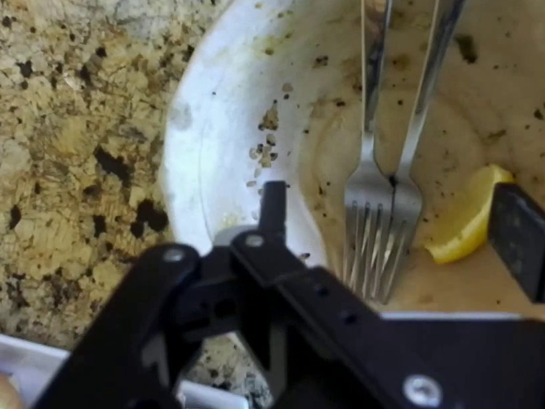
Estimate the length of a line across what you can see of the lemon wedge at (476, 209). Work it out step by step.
Real size ≈ 5.6 cm
Opposite edges: (438, 264), (504, 170)
Size in the image = sqrt((504 - 438)^2 + (264 - 170)^2) = 115 px
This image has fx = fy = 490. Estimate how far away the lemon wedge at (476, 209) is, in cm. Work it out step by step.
Depth = focal length * real size / size in the image = 490 * 5.6 / 115 = 23.9 cm
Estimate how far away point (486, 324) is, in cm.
9.5
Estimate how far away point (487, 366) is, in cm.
8.4
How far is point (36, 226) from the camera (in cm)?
33.6
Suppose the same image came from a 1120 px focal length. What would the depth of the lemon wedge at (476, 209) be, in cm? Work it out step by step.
Depth = focal length * real size / size in the image = 1120 * 5.6 / 115 = 54.5 cm
